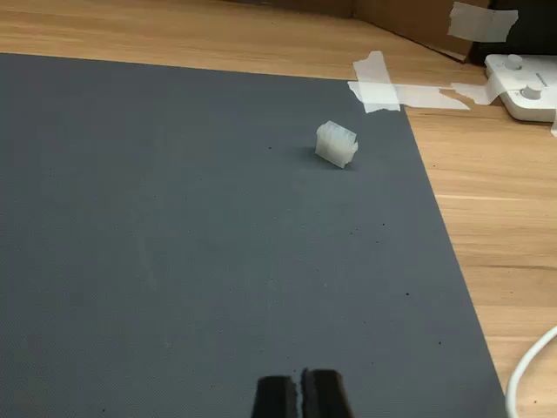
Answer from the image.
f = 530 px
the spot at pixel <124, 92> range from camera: 408 mm
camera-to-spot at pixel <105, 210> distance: 323 mm
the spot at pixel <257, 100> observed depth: 420 mm
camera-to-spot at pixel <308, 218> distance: 337 mm
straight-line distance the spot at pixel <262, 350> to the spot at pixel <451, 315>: 109 mm
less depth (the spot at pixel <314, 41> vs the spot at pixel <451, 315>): the spot at pixel <451, 315>
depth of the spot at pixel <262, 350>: 270 mm
